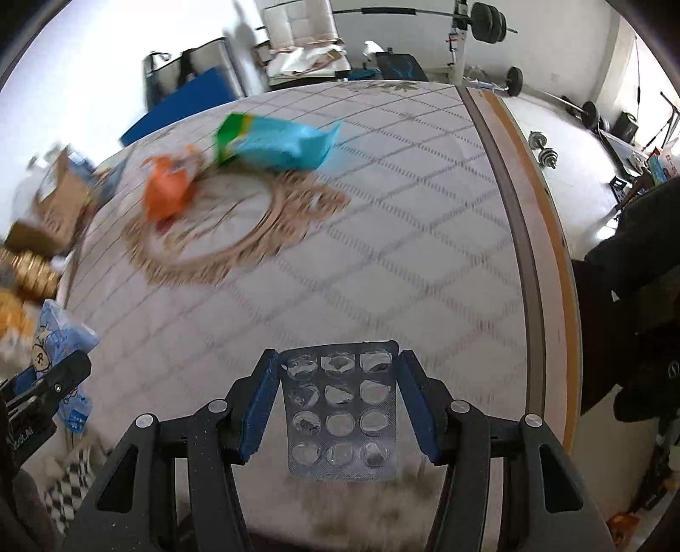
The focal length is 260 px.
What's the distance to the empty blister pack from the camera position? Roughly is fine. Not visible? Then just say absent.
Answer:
10 cm
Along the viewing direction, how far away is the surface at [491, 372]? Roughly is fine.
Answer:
18 cm
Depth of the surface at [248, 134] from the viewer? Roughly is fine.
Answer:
30 cm
